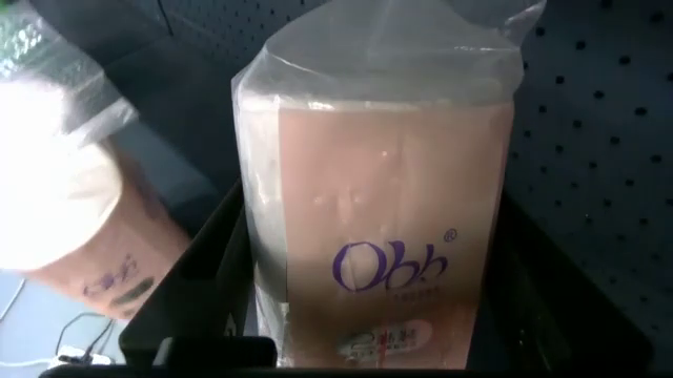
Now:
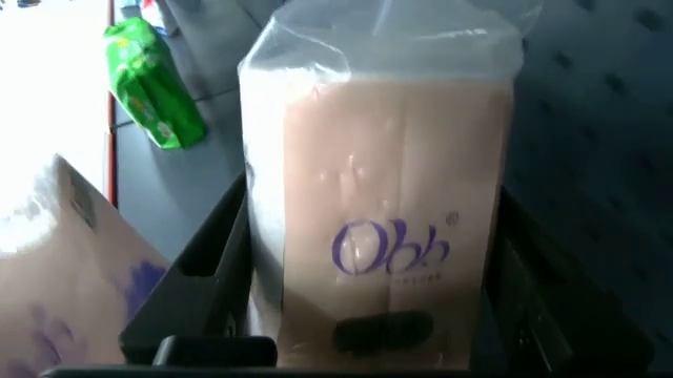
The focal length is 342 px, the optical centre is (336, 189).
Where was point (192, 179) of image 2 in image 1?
[117, 142]
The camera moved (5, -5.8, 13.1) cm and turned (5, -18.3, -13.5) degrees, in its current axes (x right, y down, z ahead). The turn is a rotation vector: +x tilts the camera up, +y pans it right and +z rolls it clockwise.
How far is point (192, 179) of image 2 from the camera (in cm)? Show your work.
In image 1: (117, 142)
Lens distortion: small
Without the rotation = (117, 142) rotated by (-5, 18.3, 13.5) degrees = (260, 145)
Shift in x = 260 − 192 = 68 px
Pixels from centre = 260 − 336 = -76 px
Depth = (focal length × move right − pixels from centre × move ahead) / shift = (342 × 5 − (-76) × 13.1) / 68 = (1710 − (-995.6)) / 68 = 2705.6 / 68 = 39.8 cm
